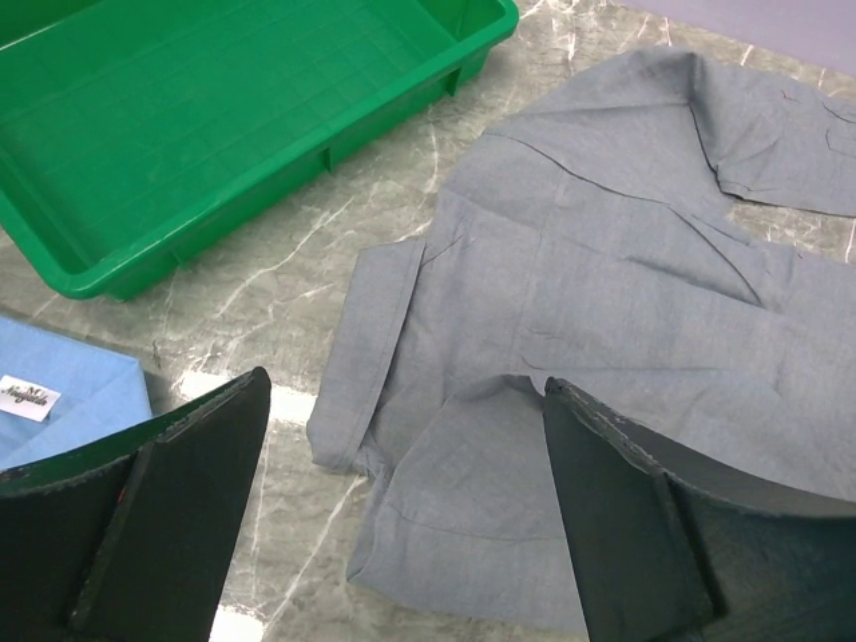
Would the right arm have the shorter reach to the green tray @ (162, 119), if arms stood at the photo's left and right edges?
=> no
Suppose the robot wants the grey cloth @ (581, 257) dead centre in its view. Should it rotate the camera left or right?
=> right
